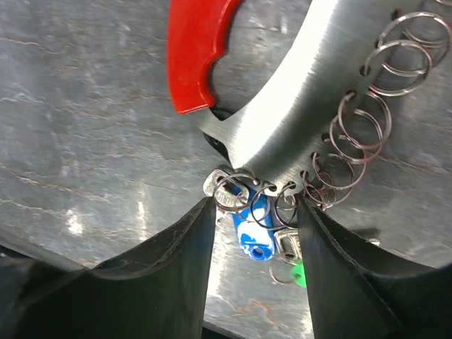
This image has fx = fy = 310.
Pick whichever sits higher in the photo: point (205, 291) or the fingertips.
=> The fingertips
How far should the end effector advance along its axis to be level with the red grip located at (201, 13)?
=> 4.7 centimeters
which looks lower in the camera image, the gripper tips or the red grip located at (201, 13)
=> The gripper tips
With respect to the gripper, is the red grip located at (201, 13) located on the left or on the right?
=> Left
